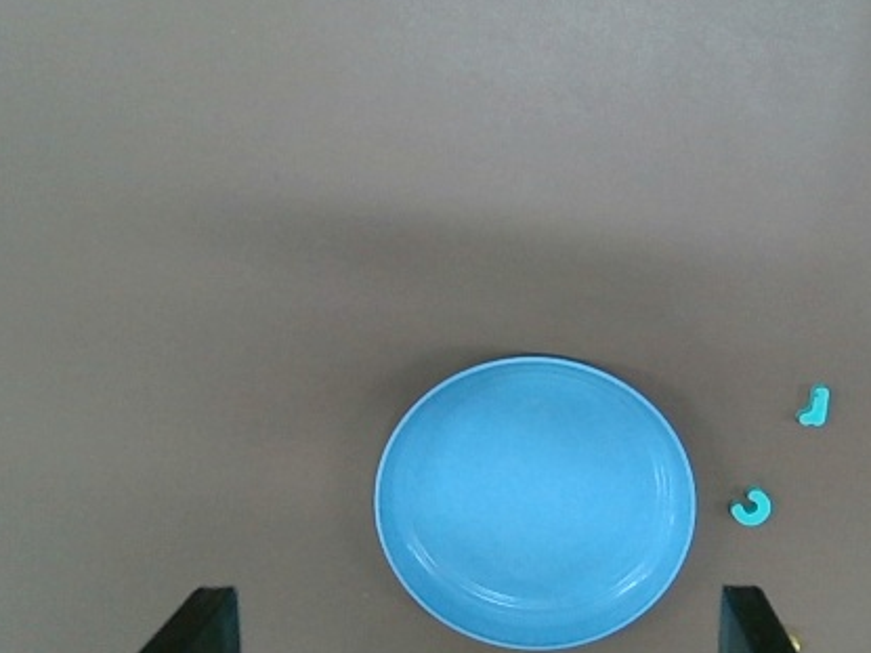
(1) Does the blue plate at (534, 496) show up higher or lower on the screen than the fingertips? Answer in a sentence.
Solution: In the picture, the blue plate at (534, 496) appears higher than the fingertips.
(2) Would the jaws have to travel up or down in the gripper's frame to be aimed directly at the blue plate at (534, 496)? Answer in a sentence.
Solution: To aim directly at the blue plate at (534, 496), the end effector must shift, in its own frame, down.
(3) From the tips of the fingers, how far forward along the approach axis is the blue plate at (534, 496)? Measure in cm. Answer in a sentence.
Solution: The forward distance from the fingertips along the gripper's axis to the blue plate at (534, 496) is 35 cm.
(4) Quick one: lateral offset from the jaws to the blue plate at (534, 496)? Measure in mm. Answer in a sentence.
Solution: The sideways correction needed to align the end effector with the blue plate at (534, 496) is 10 mm to the right.
